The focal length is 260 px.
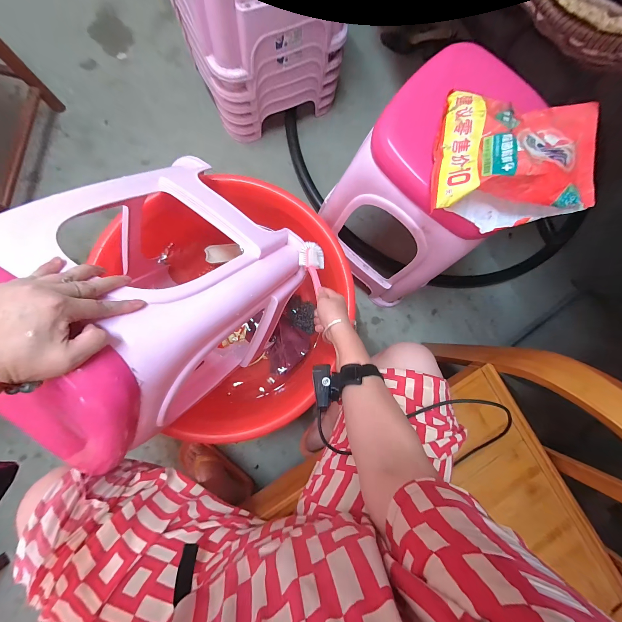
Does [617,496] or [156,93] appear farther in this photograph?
[156,93]

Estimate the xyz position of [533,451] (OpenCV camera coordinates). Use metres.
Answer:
(0.437, 0.275, 0.513)

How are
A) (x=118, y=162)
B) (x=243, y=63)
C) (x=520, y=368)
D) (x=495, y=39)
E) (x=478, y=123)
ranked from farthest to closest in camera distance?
(x=495, y=39)
(x=118, y=162)
(x=243, y=63)
(x=520, y=368)
(x=478, y=123)

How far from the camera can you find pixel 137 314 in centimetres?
32.2

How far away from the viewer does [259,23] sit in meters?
0.583

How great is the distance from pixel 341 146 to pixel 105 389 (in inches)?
36.77

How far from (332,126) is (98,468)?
42.46 inches

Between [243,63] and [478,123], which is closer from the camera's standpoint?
[478,123]

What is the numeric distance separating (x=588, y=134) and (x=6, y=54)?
1341mm

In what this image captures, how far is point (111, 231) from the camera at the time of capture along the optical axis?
63.6cm

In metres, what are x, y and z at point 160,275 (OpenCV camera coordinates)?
(-0.443, -0.104, 0.769)

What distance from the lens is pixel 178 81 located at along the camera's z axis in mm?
891

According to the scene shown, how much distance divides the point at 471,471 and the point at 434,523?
0.383 metres

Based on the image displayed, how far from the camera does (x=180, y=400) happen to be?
588mm

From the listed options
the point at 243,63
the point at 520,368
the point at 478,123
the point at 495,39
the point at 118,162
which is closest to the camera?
the point at 478,123

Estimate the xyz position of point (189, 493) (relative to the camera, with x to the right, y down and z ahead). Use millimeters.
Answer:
(-211, 317, 455)

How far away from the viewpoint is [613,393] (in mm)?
385

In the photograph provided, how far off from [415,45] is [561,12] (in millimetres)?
776

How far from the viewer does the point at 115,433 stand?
1.143 ft

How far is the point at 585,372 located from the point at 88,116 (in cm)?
146.9

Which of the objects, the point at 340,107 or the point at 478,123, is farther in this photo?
the point at 340,107

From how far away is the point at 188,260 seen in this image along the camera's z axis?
802 mm

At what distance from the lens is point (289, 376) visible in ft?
2.535
